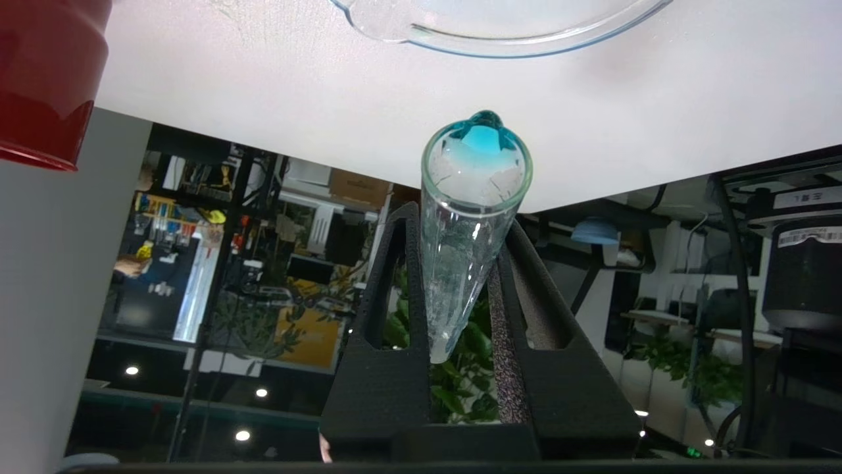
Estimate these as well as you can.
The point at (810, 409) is 132 mm above the tabletop.
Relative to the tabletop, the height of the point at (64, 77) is 54 mm.
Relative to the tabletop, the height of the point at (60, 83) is 57 mm.
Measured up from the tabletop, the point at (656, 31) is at 0 mm.
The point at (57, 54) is 46 mm above the tabletop.
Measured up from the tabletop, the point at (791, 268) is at 49 mm.
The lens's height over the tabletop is 106 mm.
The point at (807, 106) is 0 mm above the tabletop.
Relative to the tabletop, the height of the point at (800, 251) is 39 mm.
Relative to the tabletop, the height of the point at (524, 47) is 40 mm.
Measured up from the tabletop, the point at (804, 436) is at 148 mm.
